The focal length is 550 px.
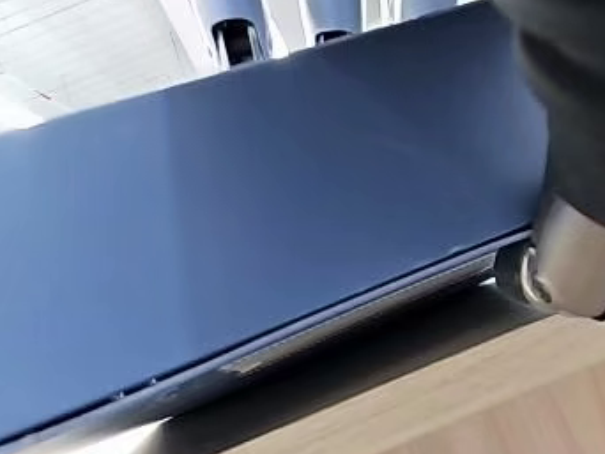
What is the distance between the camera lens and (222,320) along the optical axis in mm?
91

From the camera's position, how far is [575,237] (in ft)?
0.256

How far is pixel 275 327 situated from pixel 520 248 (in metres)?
0.045

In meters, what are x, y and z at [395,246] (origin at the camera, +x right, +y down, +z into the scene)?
(0.016, 0.003, 0.094)

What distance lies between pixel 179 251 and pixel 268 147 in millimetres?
23

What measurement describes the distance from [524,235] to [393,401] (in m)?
0.041

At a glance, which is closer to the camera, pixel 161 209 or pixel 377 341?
pixel 161 209

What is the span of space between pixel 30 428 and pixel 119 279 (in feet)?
0.082

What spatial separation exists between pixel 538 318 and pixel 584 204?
38 mm

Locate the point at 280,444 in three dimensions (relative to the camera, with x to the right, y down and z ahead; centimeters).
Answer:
(-0.4, 4.2, 10.9)

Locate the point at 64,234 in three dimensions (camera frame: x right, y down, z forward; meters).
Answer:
(-0.037, 0.001, 0.094)

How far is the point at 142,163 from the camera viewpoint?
0.096 meters

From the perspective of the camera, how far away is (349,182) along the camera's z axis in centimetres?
9.7

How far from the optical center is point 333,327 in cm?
10.0

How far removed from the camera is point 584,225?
0.075 meters

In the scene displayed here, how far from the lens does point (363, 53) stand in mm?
102

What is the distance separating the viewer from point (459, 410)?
10.7 cm

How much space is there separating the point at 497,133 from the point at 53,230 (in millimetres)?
77

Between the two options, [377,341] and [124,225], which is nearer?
[124,225]

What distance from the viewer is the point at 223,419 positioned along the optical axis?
0.125m
